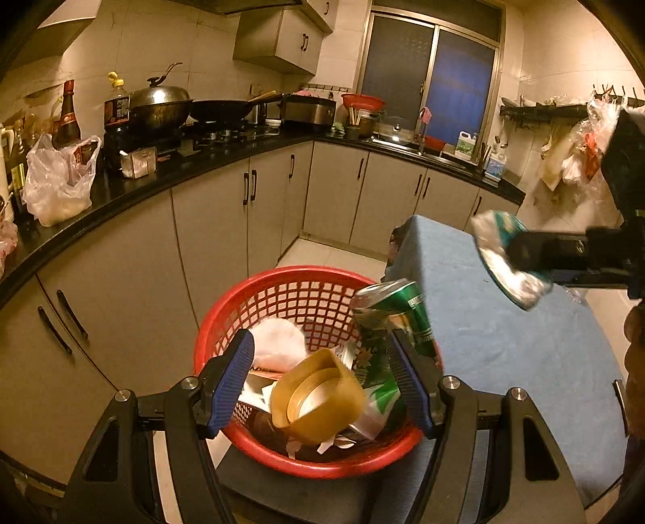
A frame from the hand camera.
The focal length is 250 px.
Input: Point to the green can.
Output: (397, 312)
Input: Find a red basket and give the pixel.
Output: (258, 298)
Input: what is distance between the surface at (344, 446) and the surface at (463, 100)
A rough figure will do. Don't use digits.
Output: Eighty-nine inches
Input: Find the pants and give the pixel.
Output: Not found
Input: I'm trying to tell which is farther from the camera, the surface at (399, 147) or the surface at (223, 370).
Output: The surface at (399, 147)
